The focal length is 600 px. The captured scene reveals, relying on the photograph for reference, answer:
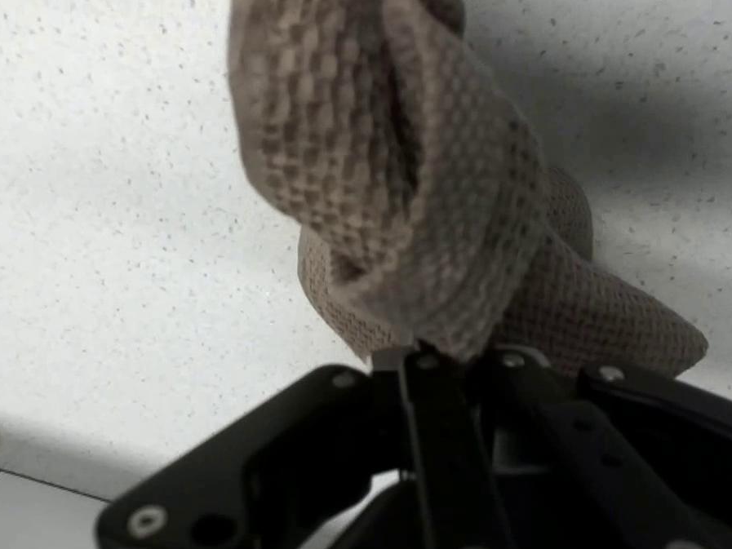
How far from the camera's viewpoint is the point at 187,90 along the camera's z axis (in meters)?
0.290

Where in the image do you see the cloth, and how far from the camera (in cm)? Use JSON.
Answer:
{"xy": [388, 166], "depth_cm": 11.7}

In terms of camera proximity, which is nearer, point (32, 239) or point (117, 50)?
point (117, 50)

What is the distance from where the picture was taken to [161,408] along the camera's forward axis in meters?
0.429

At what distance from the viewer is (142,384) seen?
0.419m

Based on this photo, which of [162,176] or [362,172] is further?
[162,176]

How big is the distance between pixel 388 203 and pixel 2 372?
44.6cm

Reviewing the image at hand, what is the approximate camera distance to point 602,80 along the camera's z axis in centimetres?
25.2

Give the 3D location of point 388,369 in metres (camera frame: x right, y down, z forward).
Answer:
(0.005, 0.020, 0.128)

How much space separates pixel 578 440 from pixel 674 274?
22.9 cm

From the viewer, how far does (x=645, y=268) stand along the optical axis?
294mm

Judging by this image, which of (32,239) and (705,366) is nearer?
(705,366)

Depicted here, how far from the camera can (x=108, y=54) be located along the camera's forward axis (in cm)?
28.8

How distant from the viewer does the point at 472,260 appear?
0.128 meters

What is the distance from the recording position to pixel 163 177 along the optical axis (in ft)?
1.052

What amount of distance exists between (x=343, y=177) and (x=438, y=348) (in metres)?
0.045

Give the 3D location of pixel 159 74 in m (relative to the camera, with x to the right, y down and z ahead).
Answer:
(-0.102, -0.099, 0.289)

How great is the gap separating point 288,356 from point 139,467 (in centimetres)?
20.0
